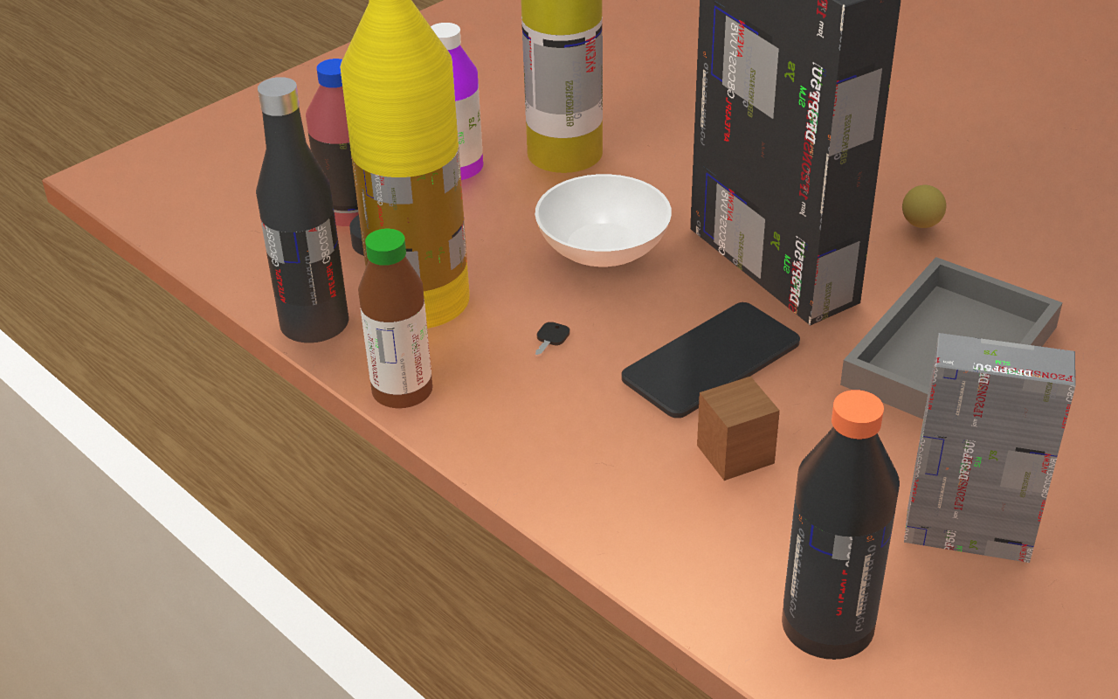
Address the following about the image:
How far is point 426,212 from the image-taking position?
122.4 cm

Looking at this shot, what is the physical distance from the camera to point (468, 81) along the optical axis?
141.7cm

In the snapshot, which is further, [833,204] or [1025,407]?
[833,204]

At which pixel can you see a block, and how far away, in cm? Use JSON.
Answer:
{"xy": [737, 427], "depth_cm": 111.5}

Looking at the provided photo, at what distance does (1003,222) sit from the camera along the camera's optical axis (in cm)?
140.1

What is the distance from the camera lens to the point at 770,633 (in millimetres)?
1029

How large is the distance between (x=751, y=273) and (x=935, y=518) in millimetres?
342

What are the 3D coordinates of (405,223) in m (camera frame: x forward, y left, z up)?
(1.226, 0.125, 0.103)

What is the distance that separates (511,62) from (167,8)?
7.027 feet

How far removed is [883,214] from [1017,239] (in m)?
0.12

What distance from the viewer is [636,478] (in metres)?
1.15

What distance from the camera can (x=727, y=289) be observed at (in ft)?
4.37

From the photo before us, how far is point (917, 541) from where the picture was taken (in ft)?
3.57

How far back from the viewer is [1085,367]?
1238 mm

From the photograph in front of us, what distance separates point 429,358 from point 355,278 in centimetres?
17.8

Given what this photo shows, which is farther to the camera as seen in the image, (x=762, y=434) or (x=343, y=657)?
(x=762, y=434)

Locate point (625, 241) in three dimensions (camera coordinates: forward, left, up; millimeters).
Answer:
(1383, -62, 99)

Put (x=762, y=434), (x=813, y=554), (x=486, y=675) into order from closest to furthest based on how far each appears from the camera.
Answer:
(x=813, y=554)
(x=762, y=434)
(x=486, y=675)
